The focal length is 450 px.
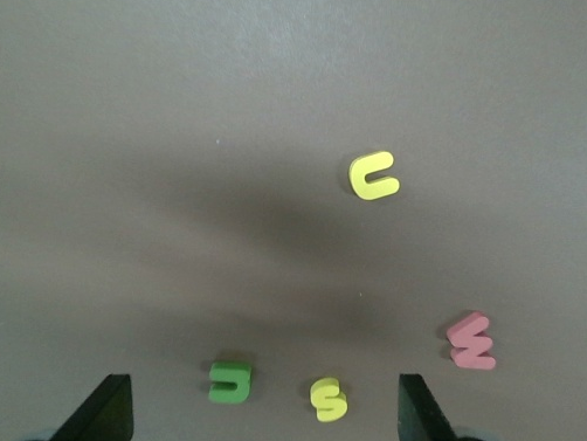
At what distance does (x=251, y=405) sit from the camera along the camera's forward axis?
0.279 meters

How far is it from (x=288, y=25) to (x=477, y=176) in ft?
0.423

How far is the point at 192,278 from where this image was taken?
0.843 feet

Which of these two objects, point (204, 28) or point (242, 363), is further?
point (242, 363)

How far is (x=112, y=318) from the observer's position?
0.261 m

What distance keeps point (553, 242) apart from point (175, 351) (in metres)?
0.228

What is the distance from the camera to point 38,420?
277 millimetres

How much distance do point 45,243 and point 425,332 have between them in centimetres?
22.3

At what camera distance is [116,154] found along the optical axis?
23.8cm

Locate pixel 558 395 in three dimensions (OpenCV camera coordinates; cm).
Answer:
(16.7, 11.1, 28.5)

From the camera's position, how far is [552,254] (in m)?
0.260

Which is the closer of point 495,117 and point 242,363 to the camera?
point 495,117

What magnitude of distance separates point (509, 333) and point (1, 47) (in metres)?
0.320

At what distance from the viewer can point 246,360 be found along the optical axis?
27.1 cm

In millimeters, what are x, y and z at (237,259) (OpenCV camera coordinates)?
(-31, 21, 255)

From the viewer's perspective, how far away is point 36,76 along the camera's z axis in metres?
0.227

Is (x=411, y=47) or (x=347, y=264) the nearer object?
(x=411, y=47)

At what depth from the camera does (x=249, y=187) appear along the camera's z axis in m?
0.245

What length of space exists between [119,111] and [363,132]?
0.127 metres

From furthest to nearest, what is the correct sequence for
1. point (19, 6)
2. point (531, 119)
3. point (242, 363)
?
point (242, 363)
point (531, 119)
point (19, 6)

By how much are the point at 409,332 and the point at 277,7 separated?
0.639 feet

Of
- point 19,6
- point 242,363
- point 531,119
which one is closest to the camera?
point 19,6

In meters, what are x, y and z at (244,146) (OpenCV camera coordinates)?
(-0.026, -0.039, 0.239)
